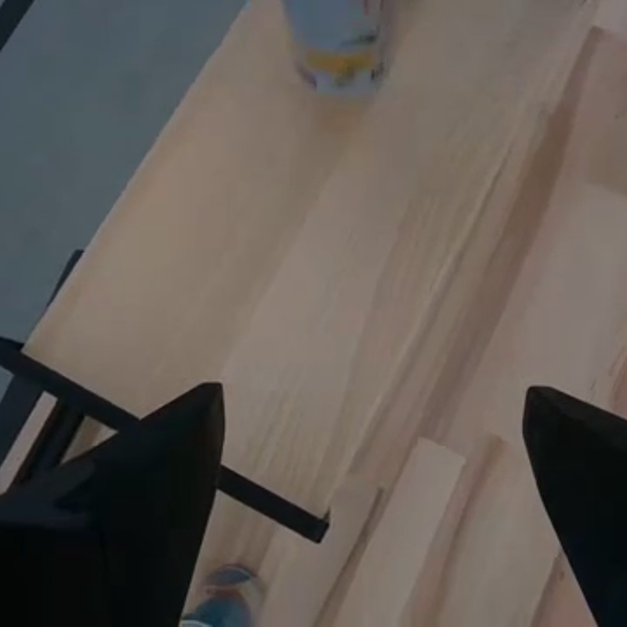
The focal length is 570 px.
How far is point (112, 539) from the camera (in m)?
0.061
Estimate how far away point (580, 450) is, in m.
0.087
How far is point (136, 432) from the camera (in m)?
0.080
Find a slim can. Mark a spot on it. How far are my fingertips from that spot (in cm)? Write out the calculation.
Where the fingertips would meet: at (390, 418), depth ≈ 11.0 cm
Slim can: at (340, 58), depth ≈ 31.3 cm
Forward = object depth − fingertip depth = 31.3 − 11.0 = 20.3 cm
Right of the fingertips ≈ -0.9 cm
Down from the fingertips ≈ -16.5 cm
Straight-line distance = √(forward² + right² + down²) = √(20.3² + (-0.9)² + (-16.5)²) = 26.2 cm
